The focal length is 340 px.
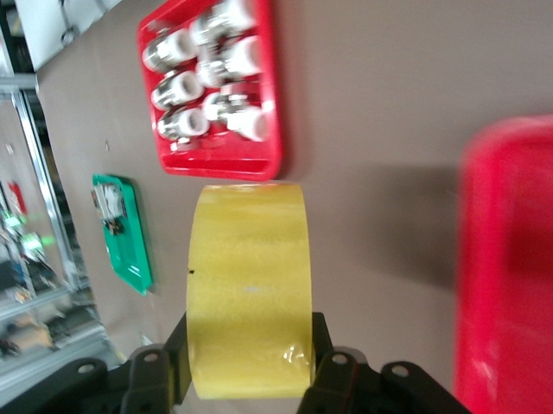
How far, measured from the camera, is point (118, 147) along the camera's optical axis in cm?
85.9

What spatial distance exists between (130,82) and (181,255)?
0.393 m

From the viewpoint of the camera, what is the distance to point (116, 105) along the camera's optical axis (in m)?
0.797

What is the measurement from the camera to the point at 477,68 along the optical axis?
258 millimetres

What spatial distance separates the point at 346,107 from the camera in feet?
1.155

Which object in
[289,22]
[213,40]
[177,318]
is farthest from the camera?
[177,318]

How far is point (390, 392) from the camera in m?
0.101

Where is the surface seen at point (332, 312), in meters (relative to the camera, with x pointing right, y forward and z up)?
(0.072, 0.447, -0.140)

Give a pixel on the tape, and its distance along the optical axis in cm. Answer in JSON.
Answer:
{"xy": [249, 290], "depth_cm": 13.3}

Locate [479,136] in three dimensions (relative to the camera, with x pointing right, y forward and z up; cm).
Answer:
(16.3, 26.9, 5.8)

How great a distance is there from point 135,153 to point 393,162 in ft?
2.135

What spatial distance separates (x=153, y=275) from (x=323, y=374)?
895 mm

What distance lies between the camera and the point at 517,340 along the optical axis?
0.943ft

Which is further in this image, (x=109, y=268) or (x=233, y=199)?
(x=109, y=268)

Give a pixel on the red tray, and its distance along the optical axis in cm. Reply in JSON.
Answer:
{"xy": [511, 258], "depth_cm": 27.5}

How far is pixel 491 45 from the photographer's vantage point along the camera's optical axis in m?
0.248

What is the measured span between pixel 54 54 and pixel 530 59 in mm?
1278

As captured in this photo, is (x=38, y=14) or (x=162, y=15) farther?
(x=38, y=14)

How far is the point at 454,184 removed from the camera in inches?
11.56
